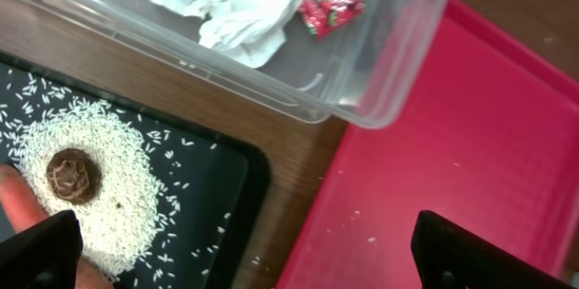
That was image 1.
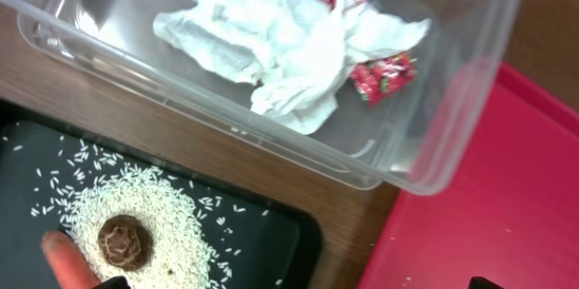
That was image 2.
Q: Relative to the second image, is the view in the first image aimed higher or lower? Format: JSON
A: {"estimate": "lower"}
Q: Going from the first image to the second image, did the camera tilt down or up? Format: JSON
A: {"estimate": "up"}
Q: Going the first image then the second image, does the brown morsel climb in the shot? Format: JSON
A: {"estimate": "no"}
